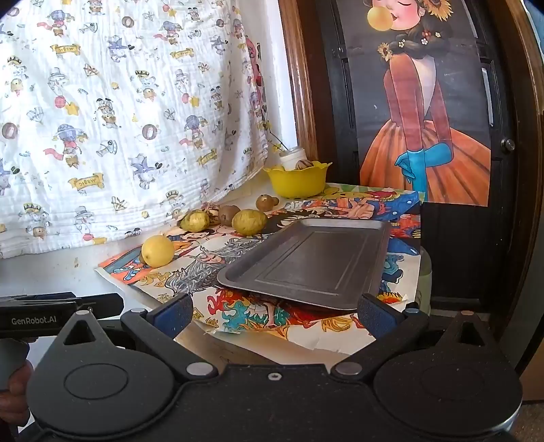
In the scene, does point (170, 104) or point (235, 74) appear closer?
point (170, 104)

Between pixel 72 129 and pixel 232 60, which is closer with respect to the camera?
pixel 72 129

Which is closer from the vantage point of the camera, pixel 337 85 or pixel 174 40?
pixel 174 40

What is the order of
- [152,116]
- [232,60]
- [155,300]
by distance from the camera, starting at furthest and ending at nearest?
[232,60], [152,116], [155,300]

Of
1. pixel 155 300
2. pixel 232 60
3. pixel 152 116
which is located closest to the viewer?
pixel 155 300

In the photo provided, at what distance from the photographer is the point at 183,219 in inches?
22.99

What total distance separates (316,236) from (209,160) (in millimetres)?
337

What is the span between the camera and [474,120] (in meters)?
0.713

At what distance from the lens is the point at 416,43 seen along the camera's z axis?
0.704 metres

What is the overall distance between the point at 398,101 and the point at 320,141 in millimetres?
390

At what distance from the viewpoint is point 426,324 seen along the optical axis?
0.074 m

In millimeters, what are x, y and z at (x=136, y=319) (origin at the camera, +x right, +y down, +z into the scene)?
(-49, 30, 77)

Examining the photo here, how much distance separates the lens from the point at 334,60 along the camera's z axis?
0.909 metres

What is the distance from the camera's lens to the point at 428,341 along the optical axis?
2.82 inches

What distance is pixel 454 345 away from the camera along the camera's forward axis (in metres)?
0.057

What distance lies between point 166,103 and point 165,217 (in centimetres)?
26.3

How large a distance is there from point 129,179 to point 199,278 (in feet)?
0.888

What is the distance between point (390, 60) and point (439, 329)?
1.130 m

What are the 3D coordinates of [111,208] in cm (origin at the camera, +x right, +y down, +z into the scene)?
(-31.9, -5.2, 42.1)

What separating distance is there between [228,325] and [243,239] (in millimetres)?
254

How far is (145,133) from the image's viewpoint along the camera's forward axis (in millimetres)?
456

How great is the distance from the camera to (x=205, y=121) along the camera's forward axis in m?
0.580

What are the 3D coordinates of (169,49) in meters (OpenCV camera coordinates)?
(-0.257, -0.454, 0.460)
